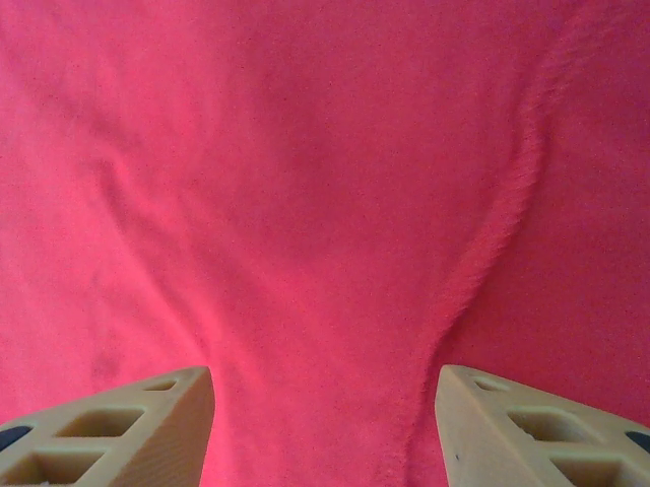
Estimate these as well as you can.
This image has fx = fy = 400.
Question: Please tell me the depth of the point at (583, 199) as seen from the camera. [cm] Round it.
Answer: Approx. 9cm

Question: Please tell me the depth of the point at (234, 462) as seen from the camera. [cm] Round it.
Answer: Approx. 15cm

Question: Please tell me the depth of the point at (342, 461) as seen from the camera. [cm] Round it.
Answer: Approx. 13cm

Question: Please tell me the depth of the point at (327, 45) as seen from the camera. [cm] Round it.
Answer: Approx. 11cm

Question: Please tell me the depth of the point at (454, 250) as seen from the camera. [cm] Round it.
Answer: Approx. 10cm

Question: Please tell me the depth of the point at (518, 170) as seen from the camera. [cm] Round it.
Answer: Approx. 9cm

